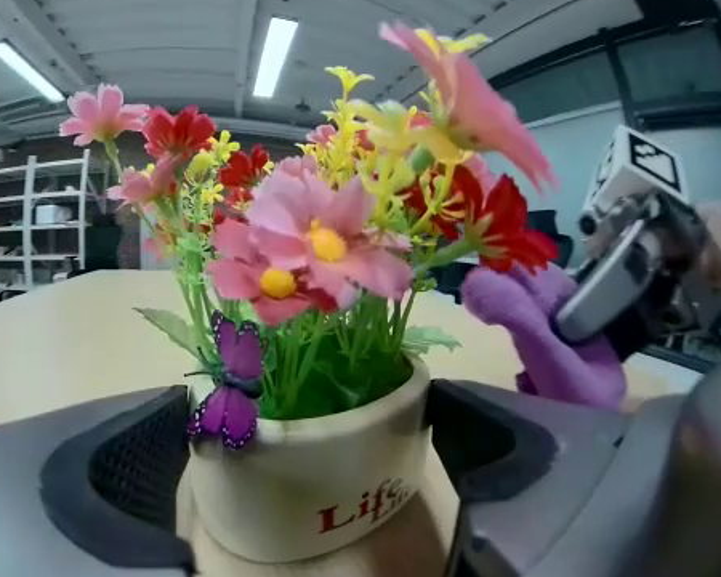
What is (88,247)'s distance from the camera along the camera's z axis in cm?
179.3

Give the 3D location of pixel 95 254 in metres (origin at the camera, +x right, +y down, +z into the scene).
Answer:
(-3.132, -0.362, 1.825)

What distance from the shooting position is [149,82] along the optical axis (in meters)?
1.72

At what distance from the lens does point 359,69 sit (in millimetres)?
2247

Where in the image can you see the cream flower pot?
(318, 504)

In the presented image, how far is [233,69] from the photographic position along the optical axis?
6.433 ft

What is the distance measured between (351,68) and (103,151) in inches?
151.78

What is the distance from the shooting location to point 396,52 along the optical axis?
1.94 m

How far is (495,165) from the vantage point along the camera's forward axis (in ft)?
7.13

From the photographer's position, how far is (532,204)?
1.94 m

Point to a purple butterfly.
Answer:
(226, 387)

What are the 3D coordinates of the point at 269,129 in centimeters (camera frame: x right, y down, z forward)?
(-127.3, -239.4, 299.3)

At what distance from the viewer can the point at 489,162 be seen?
2.23m
